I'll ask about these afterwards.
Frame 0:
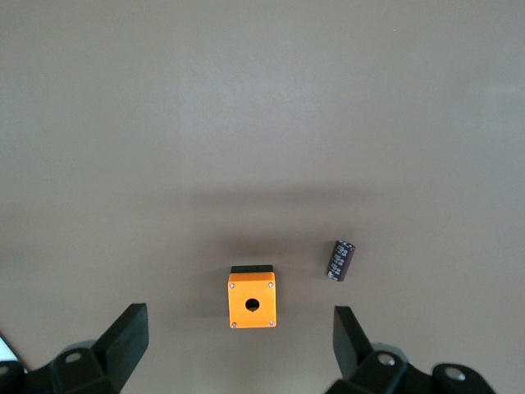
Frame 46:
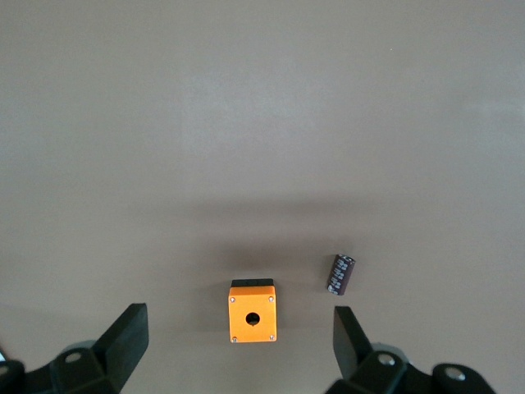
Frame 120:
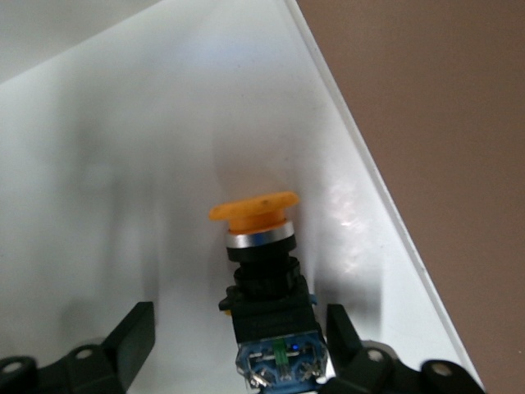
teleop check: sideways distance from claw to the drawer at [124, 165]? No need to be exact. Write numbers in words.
six centimetres left
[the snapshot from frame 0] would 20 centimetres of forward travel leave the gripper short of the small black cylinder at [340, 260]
yes
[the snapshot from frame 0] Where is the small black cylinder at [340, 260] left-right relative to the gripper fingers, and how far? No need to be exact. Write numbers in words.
fourteen centimetres right
